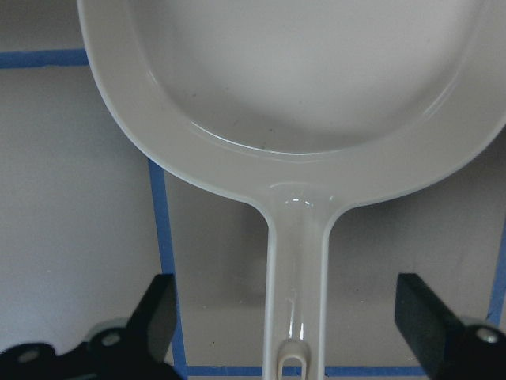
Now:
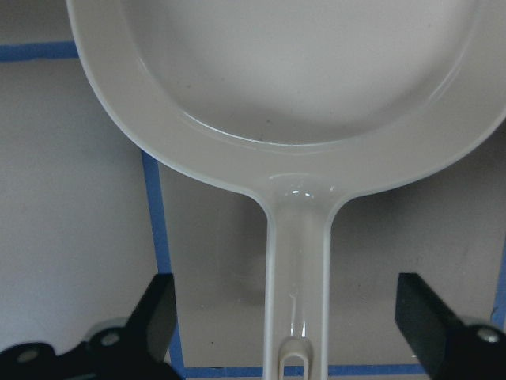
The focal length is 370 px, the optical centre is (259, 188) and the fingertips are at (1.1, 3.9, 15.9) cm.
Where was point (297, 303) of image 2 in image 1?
[295, 307]
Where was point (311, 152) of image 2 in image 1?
[312, 161]
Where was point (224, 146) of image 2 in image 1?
[227, 154]
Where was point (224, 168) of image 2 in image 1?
[228, 176]
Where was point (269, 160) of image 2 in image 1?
[271, 168]
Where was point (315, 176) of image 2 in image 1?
[316, 185]
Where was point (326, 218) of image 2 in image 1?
[324, 227]
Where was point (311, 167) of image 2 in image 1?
[312, 176]
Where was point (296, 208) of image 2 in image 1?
[296, 216]
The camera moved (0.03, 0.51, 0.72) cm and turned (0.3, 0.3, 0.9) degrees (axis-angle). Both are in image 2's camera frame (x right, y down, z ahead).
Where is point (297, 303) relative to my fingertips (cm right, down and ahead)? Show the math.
Match in image 1: (295, 307)
Lens distortion: small
Without the rotation = (295, 307) rotated by (-0.3, -0.3, -0.9) degrees = (295, 309)
Parallax in y = 309 − 303 = 6 px, too small to triangulate
Depth ≈ 20.0 cm
Right of the camera = (x − centre x) × depth / focal length = (297 − 259) × 20.0 / 370 = 2.1 cm
Down from the camera = (y − centre y) × depth / focal length = (303 − 188) × 20.0 / 370 = 6.2 cm
Offset = (right, down, depth) − fingertips = (2.1, 6.2, 20.0) − (1.1, 3.9, 15.9) = (1.0, 2.3, 4.1) cm
Between the fingers? no
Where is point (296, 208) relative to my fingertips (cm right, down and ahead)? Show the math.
Match in image 1: (296, 216)
Lens distortion: small
Without the rotation = (296, 216) rotated by (-0.3, -0.3, -0.9) degrees = (295, 217)
Parallax in y = 217 − 208 = 9 px, too small to triangulate
Depth ≈ 20.4 cm
Right of the camera = (x − centre x) × depth / focal length = (296 − 259) × 20.4 / 370 = 2.0 cm
Down from the camera = (y − centre y) × depth / focal length = (208 − 188) × 20.4 / 370 = 1.1 cm
Offset = (right, down, depth) − fingertips = (2.0, 1.1, 20.4) − (1.1, 3.9, 15.9) = (0.9, -2.8, 4.5) cm
Between the fingers? no
